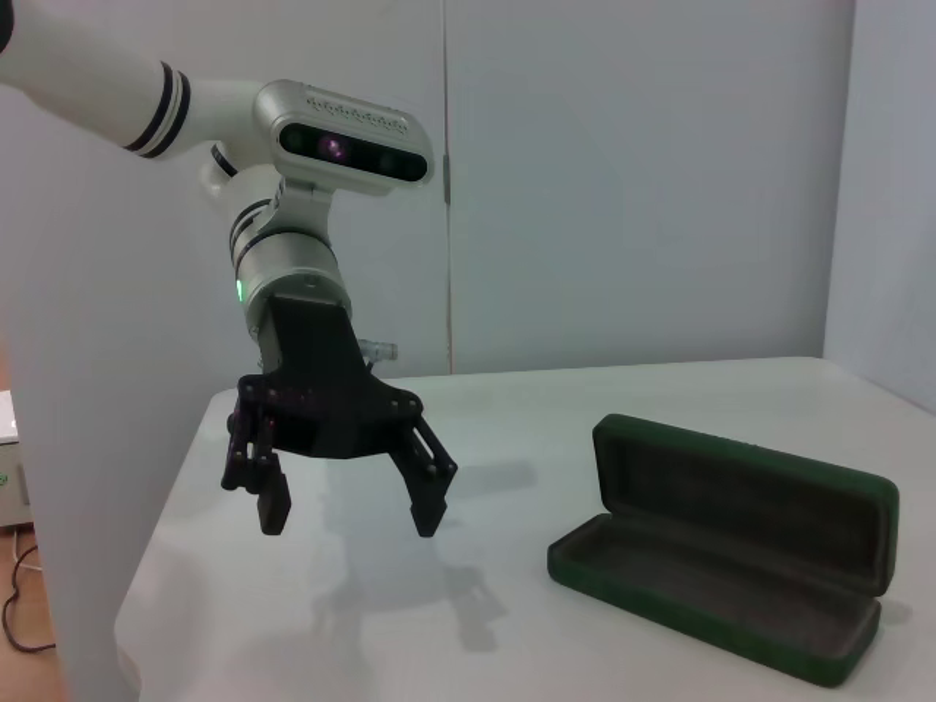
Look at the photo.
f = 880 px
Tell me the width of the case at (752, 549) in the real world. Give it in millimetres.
107 millimetres

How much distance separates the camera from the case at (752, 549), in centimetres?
50.2 centimetres

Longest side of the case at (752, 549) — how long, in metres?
0.166 metres

